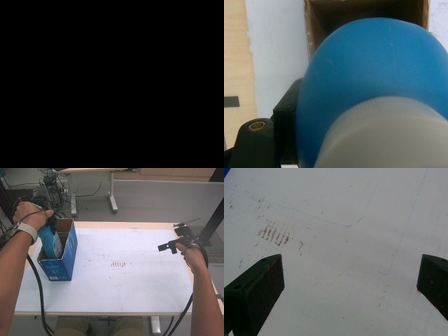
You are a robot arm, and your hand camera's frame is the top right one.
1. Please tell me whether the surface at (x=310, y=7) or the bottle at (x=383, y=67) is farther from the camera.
surface at (x=310, y=7)
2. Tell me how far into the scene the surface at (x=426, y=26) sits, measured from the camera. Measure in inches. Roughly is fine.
6
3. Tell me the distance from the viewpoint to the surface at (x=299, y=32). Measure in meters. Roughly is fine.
0.33
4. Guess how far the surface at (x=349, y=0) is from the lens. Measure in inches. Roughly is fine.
6
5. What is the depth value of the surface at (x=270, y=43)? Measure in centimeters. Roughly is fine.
33
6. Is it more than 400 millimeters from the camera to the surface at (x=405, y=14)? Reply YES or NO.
NO
